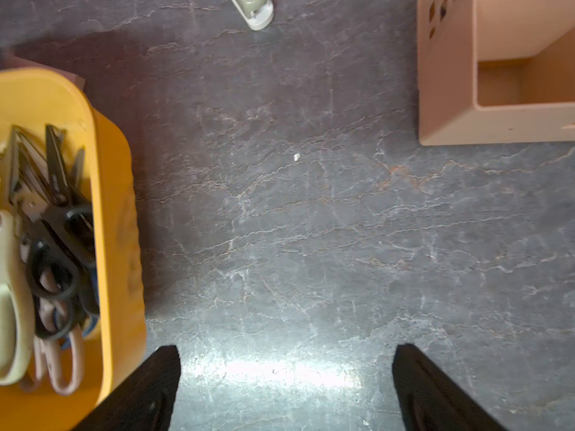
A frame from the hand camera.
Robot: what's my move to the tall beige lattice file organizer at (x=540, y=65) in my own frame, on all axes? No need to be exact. Shift 0.20 m to the right, 0.09 m up and 0.17 m forward.
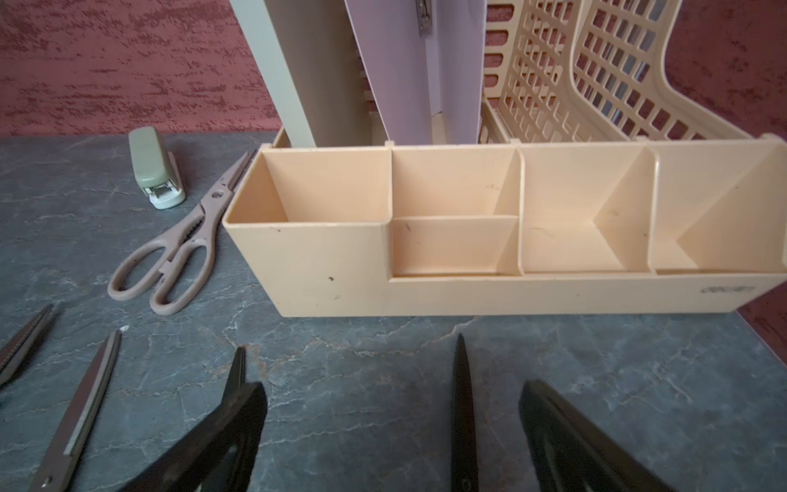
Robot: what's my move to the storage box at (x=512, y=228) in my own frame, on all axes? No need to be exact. Shift 0.08 m to the right, 0.02 m up and 0.10 m forward.
